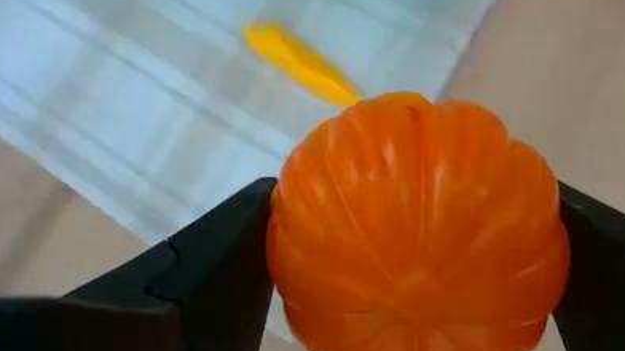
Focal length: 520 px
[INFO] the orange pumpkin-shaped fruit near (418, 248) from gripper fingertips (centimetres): 3.9
